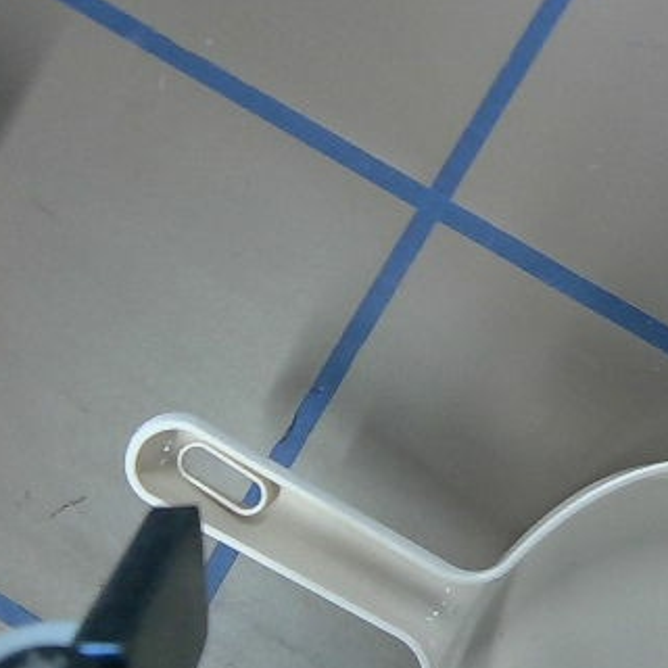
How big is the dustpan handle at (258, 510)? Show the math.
Actual size ≈ 14.9 cm
Edge pixels: (131, 438), (449, 618)
Apparent size = √((449 − 131)² + (618 − 438)²) = 365 px
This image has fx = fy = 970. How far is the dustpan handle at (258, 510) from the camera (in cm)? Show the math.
Distance from the camera = focal length × actual size / apparent size = 970 × 14.9 / 365 = 39.6 cm
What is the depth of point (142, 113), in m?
0.421
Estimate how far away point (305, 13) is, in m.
0.421
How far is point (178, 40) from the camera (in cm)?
42.3
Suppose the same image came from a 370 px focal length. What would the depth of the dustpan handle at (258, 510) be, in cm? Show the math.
Distance from the camera = focal length × actual size / apparent size = 370 × 14.9 / 365 = 15.1 cm
